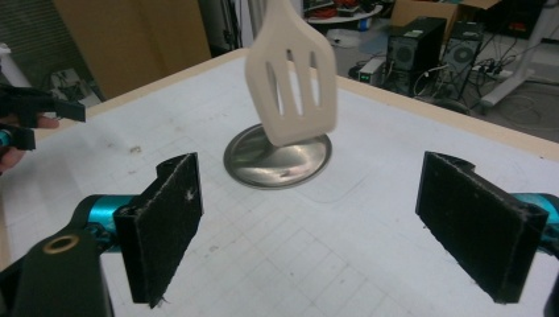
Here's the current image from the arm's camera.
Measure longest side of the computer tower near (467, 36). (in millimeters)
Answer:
Around 391 mm, longest side.
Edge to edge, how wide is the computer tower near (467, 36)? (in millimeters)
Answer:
Looks like 159 mm.
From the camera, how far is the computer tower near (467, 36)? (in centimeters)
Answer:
I'd say 146.4 cm.
